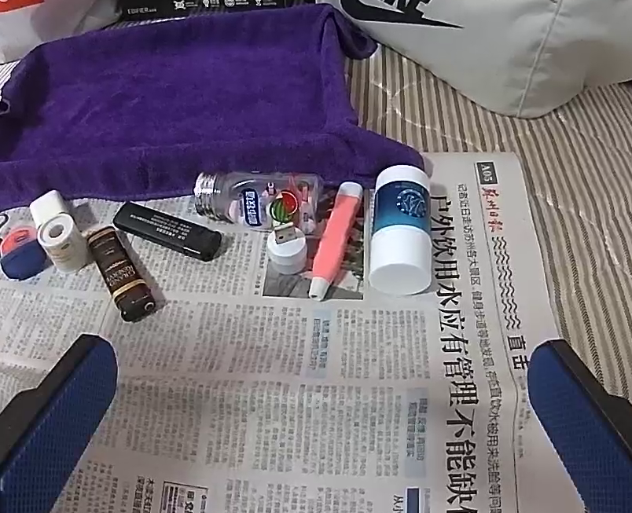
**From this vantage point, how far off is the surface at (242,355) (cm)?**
26.6 cm

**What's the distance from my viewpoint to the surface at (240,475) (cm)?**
22.2 cm

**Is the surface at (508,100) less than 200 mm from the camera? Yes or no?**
no

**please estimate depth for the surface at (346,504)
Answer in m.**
0.214 m

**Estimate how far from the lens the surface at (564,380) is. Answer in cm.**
9.2 cm

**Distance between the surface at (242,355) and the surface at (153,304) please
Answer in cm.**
6.5 cm

